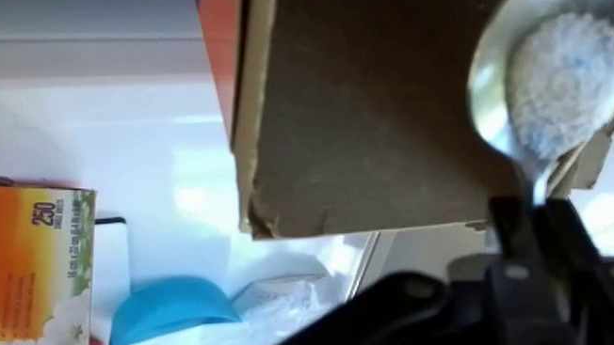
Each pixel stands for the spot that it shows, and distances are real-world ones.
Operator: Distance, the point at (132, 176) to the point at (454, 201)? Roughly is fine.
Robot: about 13 in
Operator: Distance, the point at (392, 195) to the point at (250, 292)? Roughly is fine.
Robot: about 19 in
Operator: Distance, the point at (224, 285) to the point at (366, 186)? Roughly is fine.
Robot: about 19 in
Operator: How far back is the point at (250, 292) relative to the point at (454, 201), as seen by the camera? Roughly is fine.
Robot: about 18 in
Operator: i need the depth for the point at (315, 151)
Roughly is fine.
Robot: about 9 in
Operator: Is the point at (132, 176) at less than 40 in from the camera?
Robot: yes
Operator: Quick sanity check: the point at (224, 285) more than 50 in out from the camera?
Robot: no
